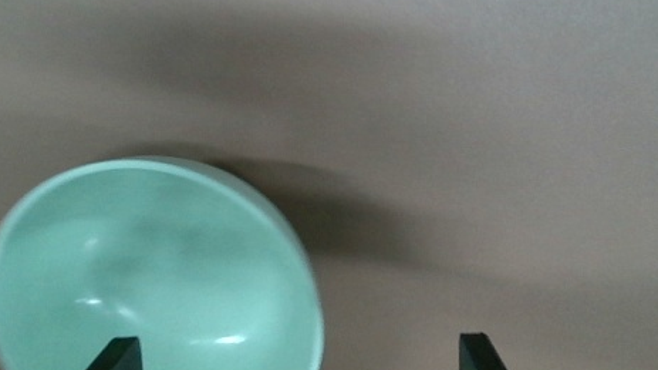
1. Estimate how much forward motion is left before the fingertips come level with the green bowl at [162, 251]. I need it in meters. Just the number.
0.096
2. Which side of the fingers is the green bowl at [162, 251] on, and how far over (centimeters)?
left by 7.1
